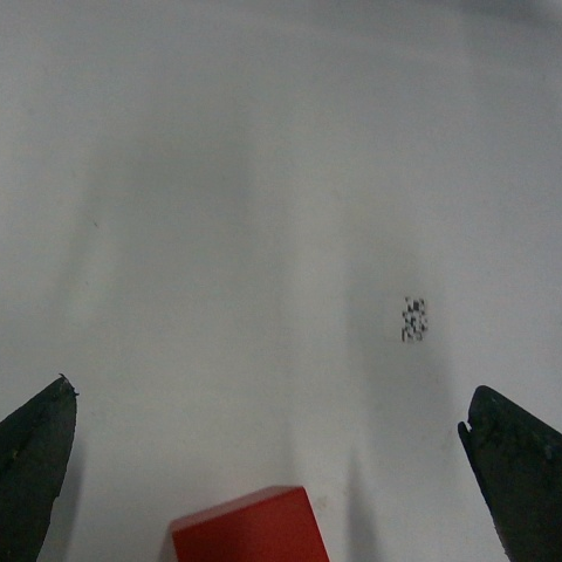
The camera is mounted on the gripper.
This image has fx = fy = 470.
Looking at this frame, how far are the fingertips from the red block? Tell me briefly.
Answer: approx 0.044 m
